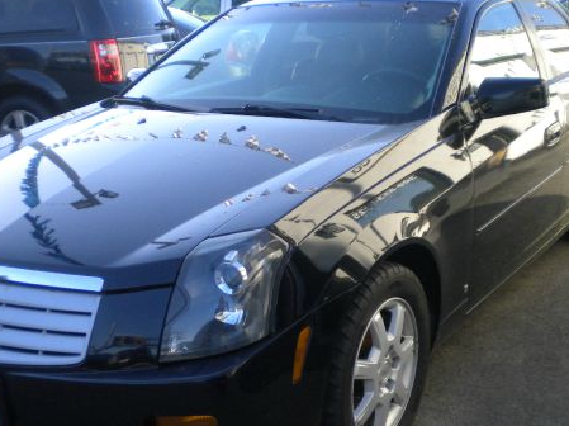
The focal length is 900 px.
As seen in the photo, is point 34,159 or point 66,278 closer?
point 66,278

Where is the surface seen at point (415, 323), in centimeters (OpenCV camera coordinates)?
(47, 40, 321)

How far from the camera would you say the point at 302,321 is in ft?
8.51

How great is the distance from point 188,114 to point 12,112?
463cm

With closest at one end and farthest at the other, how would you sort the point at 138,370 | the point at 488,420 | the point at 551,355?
the point at 138,370 → the point at 488,420 → the point at 551,355

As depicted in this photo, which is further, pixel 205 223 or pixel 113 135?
pixel 113 135

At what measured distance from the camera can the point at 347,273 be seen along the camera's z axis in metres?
2.76

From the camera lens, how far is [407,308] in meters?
3.15

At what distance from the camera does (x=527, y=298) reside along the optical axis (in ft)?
15.7

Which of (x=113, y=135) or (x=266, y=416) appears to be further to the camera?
(x=113, y=135)

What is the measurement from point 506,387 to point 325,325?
140cm

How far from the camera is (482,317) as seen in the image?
4.53 meters

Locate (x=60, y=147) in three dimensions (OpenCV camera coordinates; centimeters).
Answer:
(-90, -26, 360)

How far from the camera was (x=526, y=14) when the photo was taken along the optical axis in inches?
186

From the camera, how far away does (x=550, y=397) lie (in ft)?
12.0

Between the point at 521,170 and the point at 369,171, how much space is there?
1246 mm

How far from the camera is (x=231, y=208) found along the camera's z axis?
2801mm

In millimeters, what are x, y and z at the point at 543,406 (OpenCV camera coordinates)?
(1025, 767, 3569)

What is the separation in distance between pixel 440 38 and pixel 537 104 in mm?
509

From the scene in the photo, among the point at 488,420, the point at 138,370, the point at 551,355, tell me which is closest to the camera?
the point at 138,370

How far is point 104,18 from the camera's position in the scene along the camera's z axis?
7.97 meters

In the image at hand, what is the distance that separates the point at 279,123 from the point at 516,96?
97 centimetres

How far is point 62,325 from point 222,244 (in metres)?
0.51
